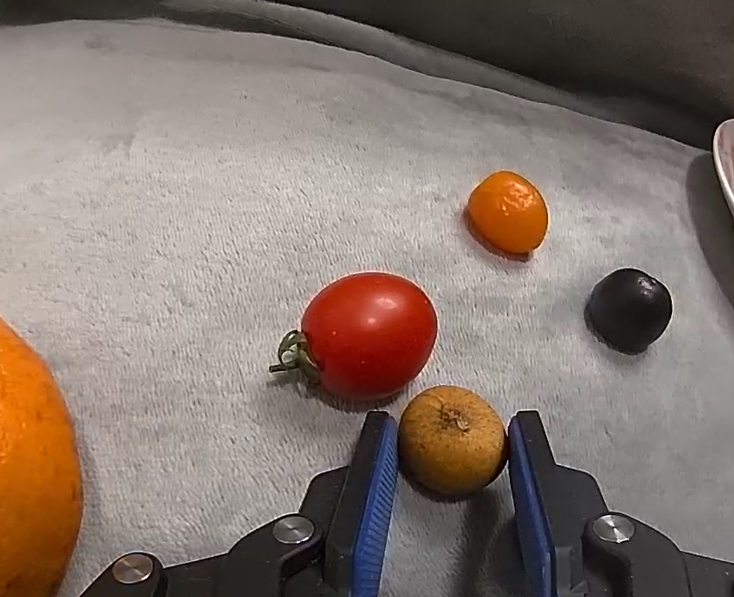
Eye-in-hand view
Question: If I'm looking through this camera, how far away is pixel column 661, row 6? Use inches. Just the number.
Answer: 7.6

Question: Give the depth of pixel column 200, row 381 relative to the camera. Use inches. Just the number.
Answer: 5.1

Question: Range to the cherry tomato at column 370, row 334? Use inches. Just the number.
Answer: 4.8

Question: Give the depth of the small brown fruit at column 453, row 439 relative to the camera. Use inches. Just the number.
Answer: 4.6

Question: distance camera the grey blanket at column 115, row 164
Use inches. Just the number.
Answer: 6.3

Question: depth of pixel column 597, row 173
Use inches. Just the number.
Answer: 8.5

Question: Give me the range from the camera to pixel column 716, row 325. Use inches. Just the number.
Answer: 7.0

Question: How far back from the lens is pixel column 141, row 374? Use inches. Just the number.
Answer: 5.0

